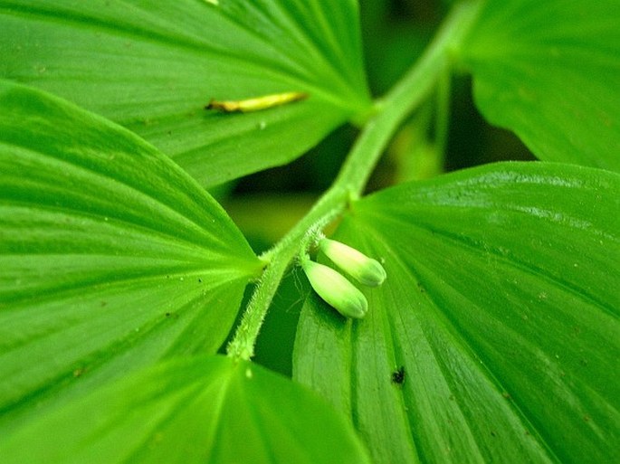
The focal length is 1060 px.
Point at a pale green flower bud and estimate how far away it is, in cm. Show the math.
Pixel: (336, 289)
Edges: (303, 261), (365, 315)
Span in pixels = sqrt((365 - 303)**2 + (315 - 261)**2) = 82 px
Real span ~ 1.1 cm
Distance = focal length * real span / span in pixels = 1060 * 1.1 / 82 = 14.2 cm
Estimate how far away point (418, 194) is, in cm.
15.1
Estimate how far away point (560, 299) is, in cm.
13.3
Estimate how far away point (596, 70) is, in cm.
17.3
